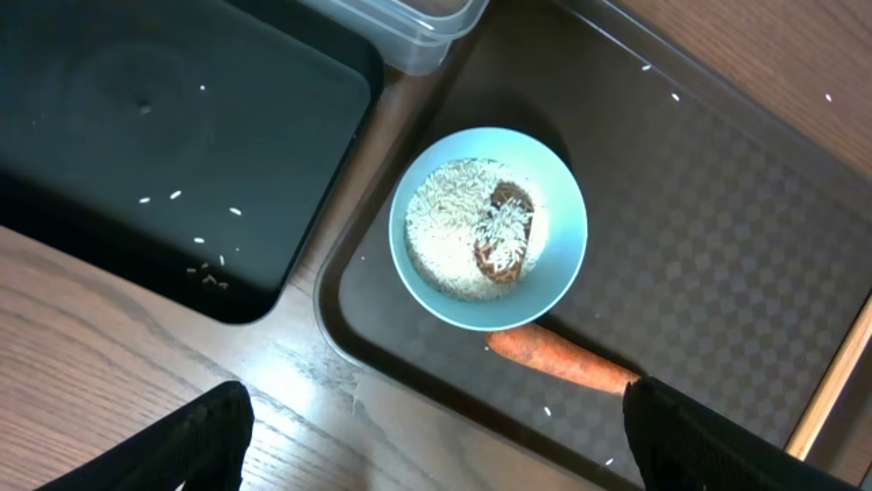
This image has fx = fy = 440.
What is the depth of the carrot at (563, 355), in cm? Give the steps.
Actual size ≈ 2.4 cm
Opposite edges: (555, 375), (569, 342)
Apparent size = √((569 - 555)² + (375 - 342)²) = 36 px
Depth = focal length · actual size / apparent size = 440 · 2.4 / 36 = 29.3 cm
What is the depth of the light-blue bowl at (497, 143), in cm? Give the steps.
Actual size ≈ 12.2 cm
Opposite edges: (488, 128), (488, 330)
Apparent size = 330 - 128 = 202 px
Depth = focal length · actual size / apparent size = 440 · 12.2 / 202 = 26.6 cm
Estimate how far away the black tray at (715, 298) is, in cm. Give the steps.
Actual size ≈ 30.5 cm
Opposite edges: (508, 438), (709, 74)
Apparent size = √((709 - 508)² + (438 - 74)²) = 416 px
Depth = focal length · actual size / apparent size = 440 · 30.5 / 416 = 32.3 cm
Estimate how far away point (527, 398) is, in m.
0.318
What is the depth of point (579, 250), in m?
0.272
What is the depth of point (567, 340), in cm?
32.0
